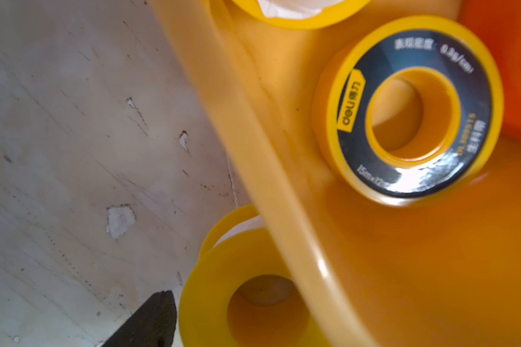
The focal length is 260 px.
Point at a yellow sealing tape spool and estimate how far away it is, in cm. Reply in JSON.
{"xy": [407, 112], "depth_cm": 9.5}
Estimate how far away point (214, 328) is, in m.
0.08
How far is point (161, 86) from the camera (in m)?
0.10
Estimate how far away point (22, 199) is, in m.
0.10
